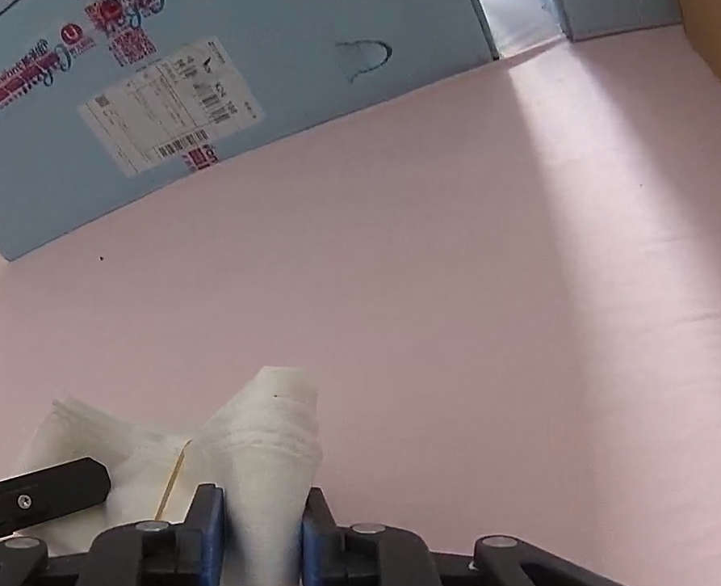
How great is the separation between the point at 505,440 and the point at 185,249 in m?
0.26

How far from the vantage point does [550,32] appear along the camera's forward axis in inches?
15.64

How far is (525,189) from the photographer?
0.952ft

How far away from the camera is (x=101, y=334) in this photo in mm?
356

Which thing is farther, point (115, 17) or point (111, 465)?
point (115, 17)

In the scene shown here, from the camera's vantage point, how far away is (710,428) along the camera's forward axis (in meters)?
0.17

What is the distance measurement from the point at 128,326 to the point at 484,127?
0.24 m

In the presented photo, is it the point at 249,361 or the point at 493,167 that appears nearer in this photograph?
the point at 249,361

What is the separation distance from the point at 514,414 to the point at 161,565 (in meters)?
0.15

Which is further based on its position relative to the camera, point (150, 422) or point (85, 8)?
point (85, 8)

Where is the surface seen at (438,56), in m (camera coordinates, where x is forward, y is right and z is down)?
(0.390, 0.057, -0.161)

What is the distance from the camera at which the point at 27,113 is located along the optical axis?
417 millimetres

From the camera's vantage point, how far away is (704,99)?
0.936ft

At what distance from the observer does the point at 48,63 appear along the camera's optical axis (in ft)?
1.27

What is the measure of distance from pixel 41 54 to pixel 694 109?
17.04 inches

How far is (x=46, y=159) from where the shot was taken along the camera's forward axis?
44.7 centimetres

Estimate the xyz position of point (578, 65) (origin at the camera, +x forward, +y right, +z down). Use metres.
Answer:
(0.354, 0.143, -0.147)
